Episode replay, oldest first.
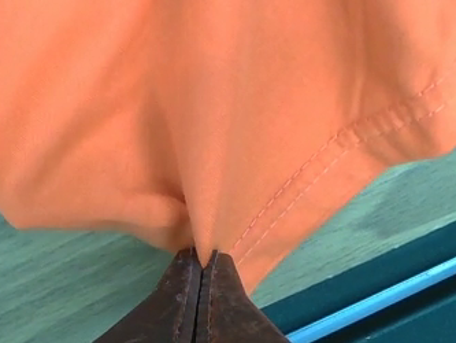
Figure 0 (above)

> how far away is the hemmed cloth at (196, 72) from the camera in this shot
13.6 cm
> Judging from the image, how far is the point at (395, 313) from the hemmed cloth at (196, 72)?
12.2 cm
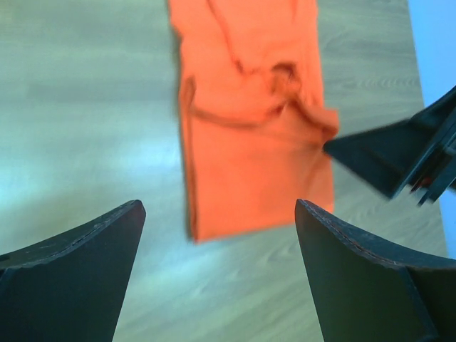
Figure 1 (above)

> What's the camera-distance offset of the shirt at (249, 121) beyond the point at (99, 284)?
21.2 cm
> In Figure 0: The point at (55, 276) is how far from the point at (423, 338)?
14.1 cm
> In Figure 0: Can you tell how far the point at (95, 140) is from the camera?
14.0 cm
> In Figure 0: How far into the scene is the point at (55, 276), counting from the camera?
15.2 cm
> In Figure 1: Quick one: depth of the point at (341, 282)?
9.3 cm
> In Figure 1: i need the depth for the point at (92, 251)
9.6 cm
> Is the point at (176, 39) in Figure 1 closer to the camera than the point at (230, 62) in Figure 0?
nope
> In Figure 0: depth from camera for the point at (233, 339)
8.4 cm
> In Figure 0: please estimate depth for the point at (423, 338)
20.5 cm
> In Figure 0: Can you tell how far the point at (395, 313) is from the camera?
19.8 cm
